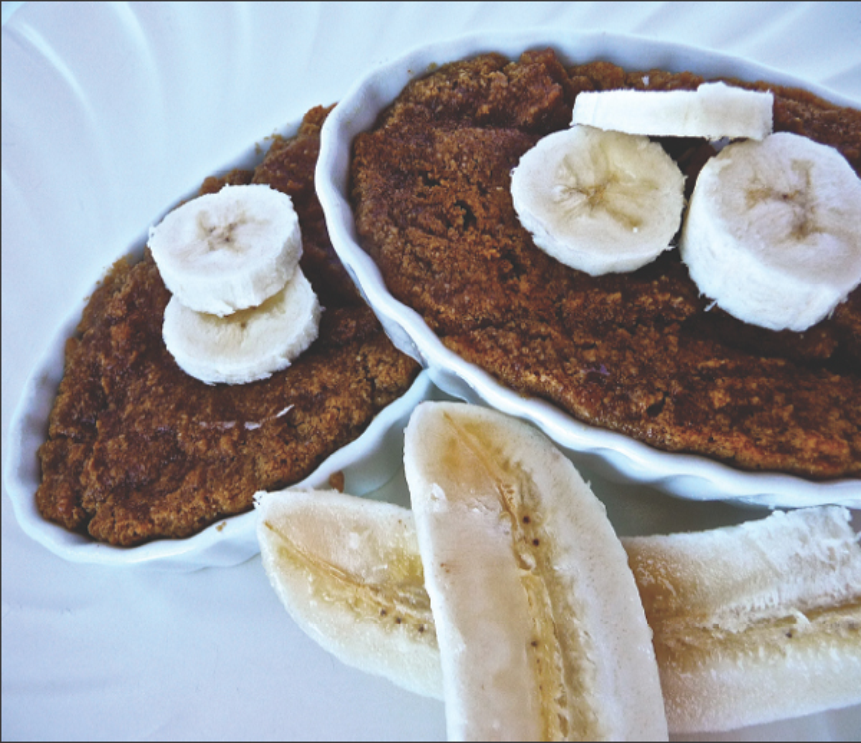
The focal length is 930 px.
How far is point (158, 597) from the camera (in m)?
0.199
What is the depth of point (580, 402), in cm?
16.0
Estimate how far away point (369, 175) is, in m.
0.180
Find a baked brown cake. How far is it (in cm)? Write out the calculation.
Position in the image: (195, 426)
Endpoints: (49, 517), (346, 280)
Apparent span = √((346 − 49)² + (517 − 280)²) = 380 px
Physical span ≈ 7.5 cm
Depth = focal length × physical span ÷ apparent span = 930 × 7.5 ÷ 380 = 18.4 cm
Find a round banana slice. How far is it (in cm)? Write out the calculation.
Position in the image: (679, 112)
Endpoints: (574, 109), (772, 114)
Apparent span = √((772 − 574)² + (114 − 109)²) = 198 px
Physical span ≈ 3.3 cm
Depth = focal length × physical span ÷ apparent span = 930 × 3.3 ÷ 198 = 15.5 cm
